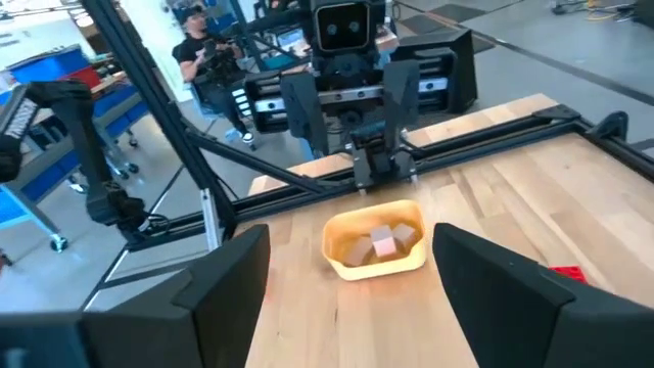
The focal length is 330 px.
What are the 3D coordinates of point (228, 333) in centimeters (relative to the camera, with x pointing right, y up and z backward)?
(-2.1, -3.3, -7.1)

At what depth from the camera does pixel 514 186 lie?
1.811 ft

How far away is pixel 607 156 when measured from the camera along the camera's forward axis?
53.8 cm

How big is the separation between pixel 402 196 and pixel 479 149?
0.600 feet

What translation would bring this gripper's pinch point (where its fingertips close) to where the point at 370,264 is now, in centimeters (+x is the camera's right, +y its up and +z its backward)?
(5.8, -10.6, -39.1)

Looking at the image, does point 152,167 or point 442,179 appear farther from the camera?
point 152,167

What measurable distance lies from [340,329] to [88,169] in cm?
61.1

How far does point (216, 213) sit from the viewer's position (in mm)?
708

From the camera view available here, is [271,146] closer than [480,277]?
No

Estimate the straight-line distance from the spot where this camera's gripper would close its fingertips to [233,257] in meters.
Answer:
0.045

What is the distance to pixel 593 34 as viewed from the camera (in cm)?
294.8

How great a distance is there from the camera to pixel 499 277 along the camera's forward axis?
7.4 cm

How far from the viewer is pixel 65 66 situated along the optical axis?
10.773ft

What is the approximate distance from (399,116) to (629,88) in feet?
8.953

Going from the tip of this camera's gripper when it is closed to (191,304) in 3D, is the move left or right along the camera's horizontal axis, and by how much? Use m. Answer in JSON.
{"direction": "left", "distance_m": 0.034}

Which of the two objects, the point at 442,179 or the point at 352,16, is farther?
the point at 442,179

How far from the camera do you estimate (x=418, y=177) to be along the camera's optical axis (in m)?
0.662

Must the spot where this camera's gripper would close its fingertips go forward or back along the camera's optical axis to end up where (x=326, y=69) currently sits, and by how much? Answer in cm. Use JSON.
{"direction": "forward", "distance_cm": 17.9}

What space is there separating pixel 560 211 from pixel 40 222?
3.527m

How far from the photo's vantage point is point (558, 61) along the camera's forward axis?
2.747 m

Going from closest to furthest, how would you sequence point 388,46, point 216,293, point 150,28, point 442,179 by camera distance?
point 216,293 < point 442,179 < point 388,46 < point 150,28

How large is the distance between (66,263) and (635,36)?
491.2cm

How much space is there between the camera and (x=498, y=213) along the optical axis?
0.519m

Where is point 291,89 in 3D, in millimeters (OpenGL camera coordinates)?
(-28, 77, -276)

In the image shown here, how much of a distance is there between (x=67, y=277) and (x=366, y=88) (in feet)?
9.754

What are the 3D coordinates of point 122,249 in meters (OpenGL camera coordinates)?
(-1.540, -0.517, -2.486)

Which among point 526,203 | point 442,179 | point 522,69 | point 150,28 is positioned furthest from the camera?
point 150,28
